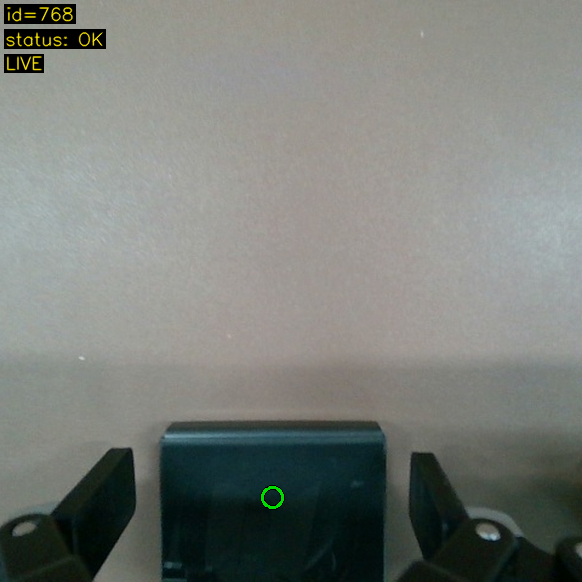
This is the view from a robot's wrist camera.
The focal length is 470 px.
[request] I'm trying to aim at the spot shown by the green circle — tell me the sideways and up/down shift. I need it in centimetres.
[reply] Left by 0.1cm, then down by 0.4cm
